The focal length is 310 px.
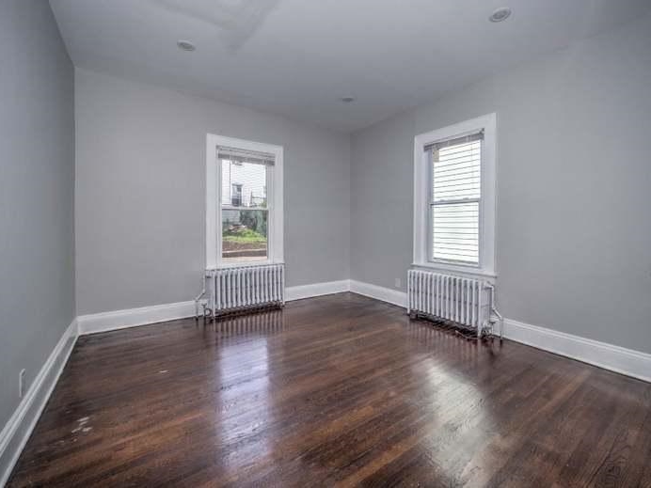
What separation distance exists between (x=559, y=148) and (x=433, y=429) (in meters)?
2.81

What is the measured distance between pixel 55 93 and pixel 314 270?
381cm

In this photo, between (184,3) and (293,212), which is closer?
(184,3)

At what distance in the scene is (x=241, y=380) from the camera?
245 cm

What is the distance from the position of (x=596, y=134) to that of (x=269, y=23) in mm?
2992

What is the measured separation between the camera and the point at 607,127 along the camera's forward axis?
268 centimetres

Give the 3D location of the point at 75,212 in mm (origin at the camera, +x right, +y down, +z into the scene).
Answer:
(-2699, -345, 3369)

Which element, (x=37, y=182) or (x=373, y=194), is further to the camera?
(x=373, y=194)

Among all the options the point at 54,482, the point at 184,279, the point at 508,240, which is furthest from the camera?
the point at 184,279

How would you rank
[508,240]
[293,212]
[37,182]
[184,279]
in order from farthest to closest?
[293,212] → [184,279] → [508,240] → [37,182]

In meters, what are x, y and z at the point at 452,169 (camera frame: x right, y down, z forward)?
(1.63, -0.95, 4.01)

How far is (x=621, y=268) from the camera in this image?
2.62 meters

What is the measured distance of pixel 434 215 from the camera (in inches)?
169

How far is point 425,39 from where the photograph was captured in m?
2.82

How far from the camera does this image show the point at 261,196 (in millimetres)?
4734

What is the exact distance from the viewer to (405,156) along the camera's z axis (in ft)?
15.0

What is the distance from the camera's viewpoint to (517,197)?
330cm

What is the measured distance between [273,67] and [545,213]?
3.17 meters

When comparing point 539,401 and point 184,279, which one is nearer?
point 539,401

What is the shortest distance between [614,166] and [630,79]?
706 millimetres

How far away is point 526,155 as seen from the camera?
3.22m

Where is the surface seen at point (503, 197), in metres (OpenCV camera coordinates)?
(1.96, -0.51, 3.42)

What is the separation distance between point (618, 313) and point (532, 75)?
2.37 m
